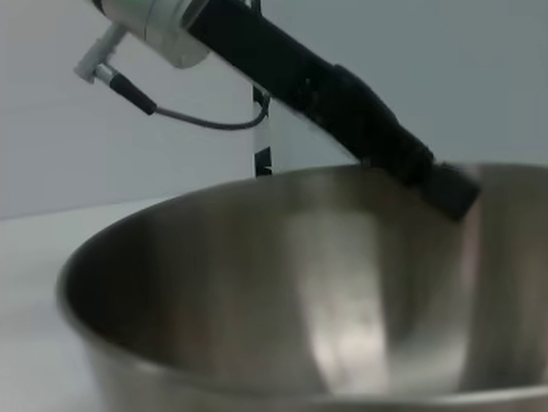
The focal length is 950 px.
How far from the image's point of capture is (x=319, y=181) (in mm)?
452

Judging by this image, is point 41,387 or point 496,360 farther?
point 41,387

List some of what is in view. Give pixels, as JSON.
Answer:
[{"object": "bowl", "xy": [434, 373]}]

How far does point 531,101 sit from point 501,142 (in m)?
0.049

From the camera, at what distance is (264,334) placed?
434 millimetres

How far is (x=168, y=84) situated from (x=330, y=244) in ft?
1.823

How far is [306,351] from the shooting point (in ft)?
1.438

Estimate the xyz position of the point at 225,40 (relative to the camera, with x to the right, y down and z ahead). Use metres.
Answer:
(-0.023, -0.079, 0.449)

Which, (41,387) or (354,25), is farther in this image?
(354,25)

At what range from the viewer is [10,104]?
2.962ft

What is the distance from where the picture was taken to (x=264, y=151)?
3.456ft

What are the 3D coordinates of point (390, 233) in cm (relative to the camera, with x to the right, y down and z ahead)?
(5.5, 1.3, 45.2)

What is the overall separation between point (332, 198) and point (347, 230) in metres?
0.017

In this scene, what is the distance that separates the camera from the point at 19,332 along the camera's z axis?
0.626m

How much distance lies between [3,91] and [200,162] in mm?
217

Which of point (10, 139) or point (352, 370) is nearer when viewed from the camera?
point (352, 370)

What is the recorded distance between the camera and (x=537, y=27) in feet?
2.336

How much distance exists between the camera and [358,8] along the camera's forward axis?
0.892 meters
